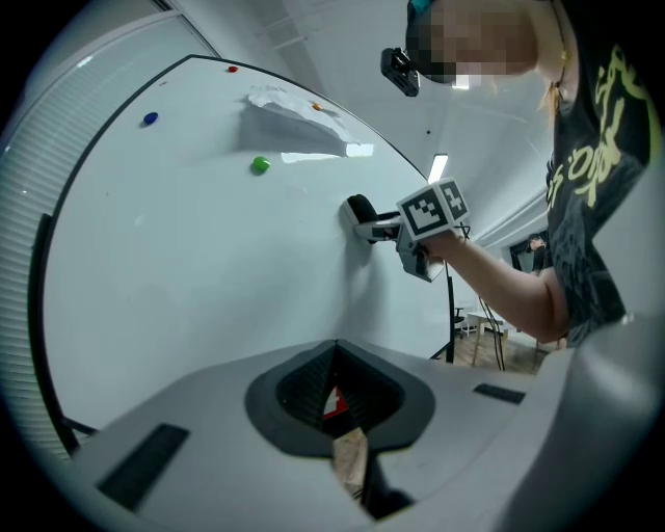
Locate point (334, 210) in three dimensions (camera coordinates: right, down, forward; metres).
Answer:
(0.005, -0.107, 0.300)

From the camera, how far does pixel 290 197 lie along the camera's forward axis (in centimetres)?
25.2

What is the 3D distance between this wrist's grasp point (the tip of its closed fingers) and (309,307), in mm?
136

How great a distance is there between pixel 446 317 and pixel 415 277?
317 mm

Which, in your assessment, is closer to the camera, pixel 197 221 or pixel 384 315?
pixel 197 221

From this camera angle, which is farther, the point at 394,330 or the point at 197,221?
the point at 394,330

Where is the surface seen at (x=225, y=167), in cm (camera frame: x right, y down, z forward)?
(-16.6, -15.2, 19.6)

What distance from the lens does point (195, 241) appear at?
0.538ft

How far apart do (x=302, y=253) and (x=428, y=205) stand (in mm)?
200

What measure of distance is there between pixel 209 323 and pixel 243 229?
0.439ft

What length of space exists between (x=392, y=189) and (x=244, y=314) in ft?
1.668

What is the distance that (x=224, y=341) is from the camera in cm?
16.4

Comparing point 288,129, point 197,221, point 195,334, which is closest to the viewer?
point 195,334

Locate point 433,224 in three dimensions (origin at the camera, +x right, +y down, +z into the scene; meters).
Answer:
(0.144, -0.056, 0.195)

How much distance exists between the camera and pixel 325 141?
1.073 ft

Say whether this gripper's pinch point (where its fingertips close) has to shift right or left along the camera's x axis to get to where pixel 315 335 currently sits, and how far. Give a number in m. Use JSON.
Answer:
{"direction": "left", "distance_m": 0.034}

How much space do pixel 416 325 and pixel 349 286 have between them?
27.1cm

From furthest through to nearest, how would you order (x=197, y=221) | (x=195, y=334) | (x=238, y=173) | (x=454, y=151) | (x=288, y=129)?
(x=454, y=151)
(x=288, y=129)
(x=238, y=173)
(x=197, y=221)
(x=195, y=334)

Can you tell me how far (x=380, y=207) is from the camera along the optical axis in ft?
1.295

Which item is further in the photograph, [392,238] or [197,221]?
[392,238]

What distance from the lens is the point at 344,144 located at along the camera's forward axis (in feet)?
1.201

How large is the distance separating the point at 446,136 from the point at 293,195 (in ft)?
9.864

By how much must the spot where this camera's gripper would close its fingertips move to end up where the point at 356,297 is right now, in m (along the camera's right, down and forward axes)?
(0.040, 0.010, 0.184)

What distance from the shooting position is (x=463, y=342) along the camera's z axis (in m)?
2.396

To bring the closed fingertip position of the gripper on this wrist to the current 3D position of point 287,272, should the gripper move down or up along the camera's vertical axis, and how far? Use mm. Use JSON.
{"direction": "up", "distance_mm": 41}

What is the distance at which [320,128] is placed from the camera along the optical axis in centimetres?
28.6

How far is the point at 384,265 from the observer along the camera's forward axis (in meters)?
0.358
